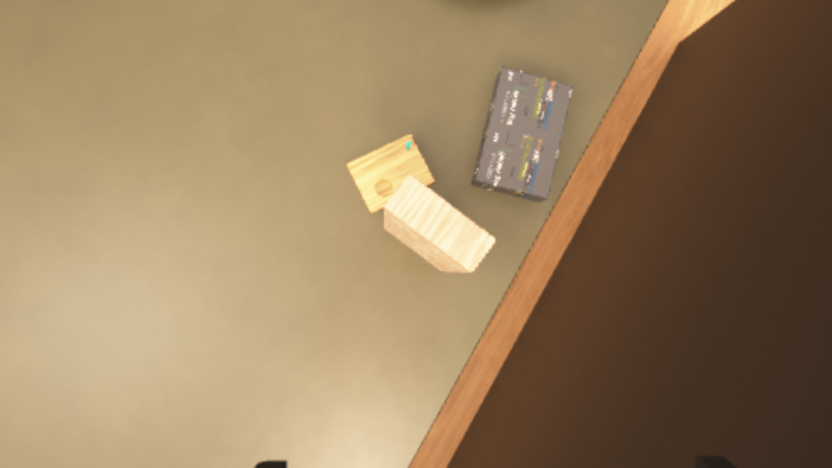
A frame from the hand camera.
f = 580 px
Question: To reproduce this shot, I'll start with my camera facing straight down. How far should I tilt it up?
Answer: 5 deg

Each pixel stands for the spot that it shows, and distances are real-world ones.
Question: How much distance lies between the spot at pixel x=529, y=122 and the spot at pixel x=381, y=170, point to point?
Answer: 0.165 m

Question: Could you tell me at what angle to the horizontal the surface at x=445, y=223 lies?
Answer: 0 deg

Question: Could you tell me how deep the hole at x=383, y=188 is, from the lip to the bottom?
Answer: 0.008 m

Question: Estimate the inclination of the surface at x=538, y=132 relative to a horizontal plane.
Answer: 0 deg

